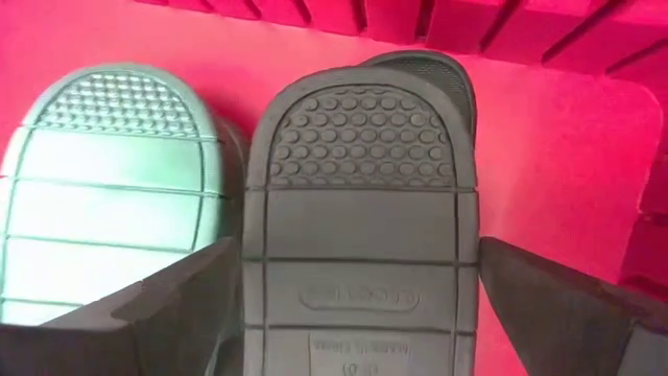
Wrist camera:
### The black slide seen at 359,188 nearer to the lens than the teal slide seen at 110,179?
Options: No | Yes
Yes

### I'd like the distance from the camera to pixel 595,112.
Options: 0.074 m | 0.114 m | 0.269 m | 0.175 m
0.175 m

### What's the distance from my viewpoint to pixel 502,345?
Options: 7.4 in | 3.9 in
7.4 in

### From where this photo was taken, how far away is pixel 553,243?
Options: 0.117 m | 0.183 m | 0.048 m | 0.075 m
0.183 m

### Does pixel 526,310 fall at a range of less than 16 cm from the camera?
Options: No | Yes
Yes

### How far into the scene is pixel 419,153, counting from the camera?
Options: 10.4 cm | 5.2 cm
10.4 cm

